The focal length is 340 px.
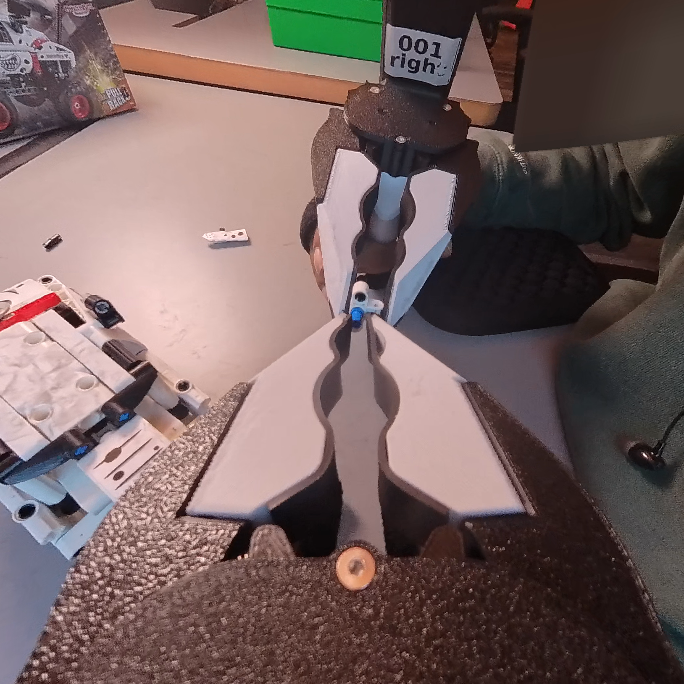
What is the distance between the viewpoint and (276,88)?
0.567 m

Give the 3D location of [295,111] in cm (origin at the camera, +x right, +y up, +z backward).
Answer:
(-6.6, 34.9, -54.0)

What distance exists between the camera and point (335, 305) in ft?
0.518

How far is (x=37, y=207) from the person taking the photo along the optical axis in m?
0.355

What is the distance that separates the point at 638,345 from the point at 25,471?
0.290 meters

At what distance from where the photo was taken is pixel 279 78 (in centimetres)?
55.8

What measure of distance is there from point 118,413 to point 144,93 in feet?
2.030

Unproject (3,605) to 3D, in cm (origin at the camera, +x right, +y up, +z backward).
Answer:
(-15.1, -12.0, -16.0)

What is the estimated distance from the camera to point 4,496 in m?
0.128

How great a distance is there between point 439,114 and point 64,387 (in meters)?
0.229

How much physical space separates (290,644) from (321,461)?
3.3 cm

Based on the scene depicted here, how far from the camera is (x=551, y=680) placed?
0.038m

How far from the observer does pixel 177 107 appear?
52.6cm

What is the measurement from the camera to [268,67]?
0.555 m

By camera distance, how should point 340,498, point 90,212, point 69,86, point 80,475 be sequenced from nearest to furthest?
point 80,475 < point 340,498 < point 90,212 < point 69,86

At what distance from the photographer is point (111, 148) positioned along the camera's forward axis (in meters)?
0.437

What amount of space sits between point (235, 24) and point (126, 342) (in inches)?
33.17

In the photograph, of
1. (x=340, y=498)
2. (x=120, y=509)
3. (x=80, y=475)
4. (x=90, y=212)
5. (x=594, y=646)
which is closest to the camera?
(x=594, y=646)

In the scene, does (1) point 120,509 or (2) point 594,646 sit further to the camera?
(1) point 120,509

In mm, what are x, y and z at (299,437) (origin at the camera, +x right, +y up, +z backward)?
(-9, -23, -80)

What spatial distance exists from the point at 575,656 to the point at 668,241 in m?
0.301

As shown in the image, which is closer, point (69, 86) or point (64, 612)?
point (64, 612)
